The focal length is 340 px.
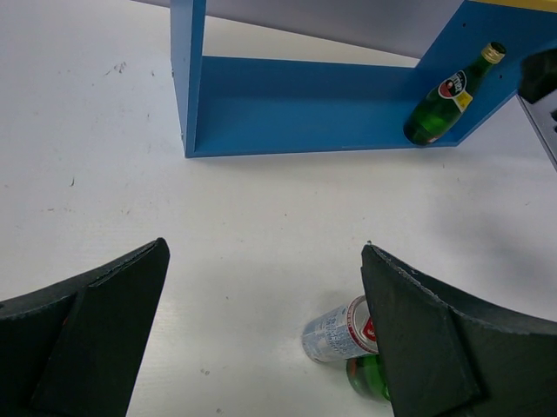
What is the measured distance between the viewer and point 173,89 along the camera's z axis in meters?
0.536

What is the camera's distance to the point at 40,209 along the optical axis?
0.399m

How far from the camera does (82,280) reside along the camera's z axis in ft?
0.321

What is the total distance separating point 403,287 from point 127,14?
67.5cm

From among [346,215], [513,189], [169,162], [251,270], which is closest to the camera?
[251,270]

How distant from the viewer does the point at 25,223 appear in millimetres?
388

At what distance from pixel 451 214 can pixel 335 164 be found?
215 mm

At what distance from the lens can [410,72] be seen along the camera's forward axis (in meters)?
0.710

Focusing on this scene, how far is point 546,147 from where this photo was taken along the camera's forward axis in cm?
73.4

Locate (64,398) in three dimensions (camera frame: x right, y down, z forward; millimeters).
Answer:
(-50, 45, 80)

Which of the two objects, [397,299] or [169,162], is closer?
[397,299]

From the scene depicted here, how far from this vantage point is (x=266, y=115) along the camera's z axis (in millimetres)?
547

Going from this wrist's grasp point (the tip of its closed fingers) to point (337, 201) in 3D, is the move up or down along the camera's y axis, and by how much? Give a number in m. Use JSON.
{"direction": "up", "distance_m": 0.031}

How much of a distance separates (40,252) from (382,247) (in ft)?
1.441

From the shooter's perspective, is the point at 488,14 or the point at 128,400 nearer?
the point at 128,400

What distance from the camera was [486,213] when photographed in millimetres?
592

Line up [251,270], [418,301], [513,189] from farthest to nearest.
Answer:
1. [513,189]
2. [251,270]
3. [418,301]

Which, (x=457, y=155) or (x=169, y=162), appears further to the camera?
(x=457, y=155)

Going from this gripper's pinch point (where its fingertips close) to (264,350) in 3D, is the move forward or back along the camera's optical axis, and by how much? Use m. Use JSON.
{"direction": "forward", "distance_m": 0.244}

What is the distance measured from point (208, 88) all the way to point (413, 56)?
49.3 centimetres

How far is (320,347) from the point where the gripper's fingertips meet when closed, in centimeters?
25.4

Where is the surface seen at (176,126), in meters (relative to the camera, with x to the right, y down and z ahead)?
(-0.150, -0.125, 0.504)

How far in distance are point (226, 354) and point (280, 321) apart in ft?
0.243

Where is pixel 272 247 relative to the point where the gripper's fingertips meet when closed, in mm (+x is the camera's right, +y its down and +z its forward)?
(0, 31, 306)

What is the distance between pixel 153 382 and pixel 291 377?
15.0 cm

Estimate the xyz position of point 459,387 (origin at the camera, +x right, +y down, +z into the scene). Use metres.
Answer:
(0.038, 0.036, 0.069)

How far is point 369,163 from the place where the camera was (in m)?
0.572
